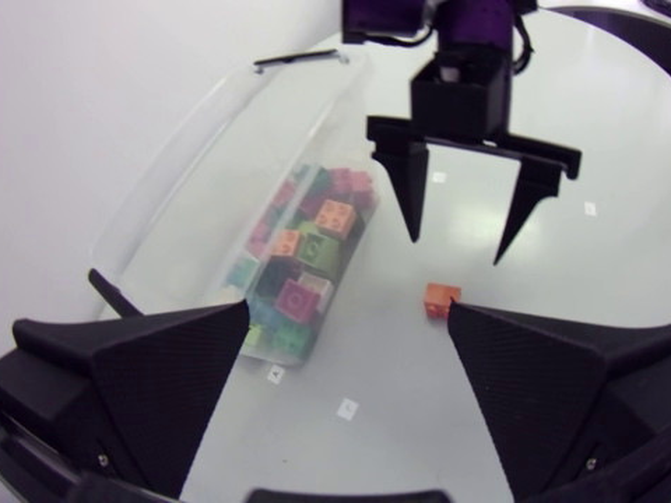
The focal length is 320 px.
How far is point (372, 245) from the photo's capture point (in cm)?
35.2

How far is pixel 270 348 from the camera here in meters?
0.243

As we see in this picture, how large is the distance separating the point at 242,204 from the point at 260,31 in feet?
1.736

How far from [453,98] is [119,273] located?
0.989ft

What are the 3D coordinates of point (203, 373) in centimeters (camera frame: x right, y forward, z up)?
(-3.5, 7.6, -3.3)

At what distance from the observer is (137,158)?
1.562ft

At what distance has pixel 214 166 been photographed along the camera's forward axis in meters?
0.327

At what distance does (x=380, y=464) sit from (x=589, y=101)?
58.2 centimetres

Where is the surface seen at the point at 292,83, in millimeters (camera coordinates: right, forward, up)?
(-47, 303, 179)

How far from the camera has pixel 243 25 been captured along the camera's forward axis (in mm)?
567

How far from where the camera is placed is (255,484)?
251 mm

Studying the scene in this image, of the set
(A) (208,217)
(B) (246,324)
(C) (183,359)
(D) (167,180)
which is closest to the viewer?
(C) (183,359)

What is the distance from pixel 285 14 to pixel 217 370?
86.8 centimetres

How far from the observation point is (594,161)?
0.988ft

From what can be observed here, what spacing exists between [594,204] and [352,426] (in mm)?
358

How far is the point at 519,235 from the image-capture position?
0.297 metres

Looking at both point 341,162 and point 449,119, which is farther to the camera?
point 341,162

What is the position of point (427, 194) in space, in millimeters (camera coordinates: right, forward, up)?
(109, 362, 67)

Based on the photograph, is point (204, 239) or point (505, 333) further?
point (204, 239)

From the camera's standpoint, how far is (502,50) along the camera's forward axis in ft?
0.487

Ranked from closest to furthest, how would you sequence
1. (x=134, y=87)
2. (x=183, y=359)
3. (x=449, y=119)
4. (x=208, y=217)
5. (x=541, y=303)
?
1. (x=183, y=359)
2. (x=449, y=119)
3. (x=541, y=303)
4. (x=208, y=217)
5. (x=134, y=87)

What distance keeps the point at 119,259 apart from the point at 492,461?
1.249ft
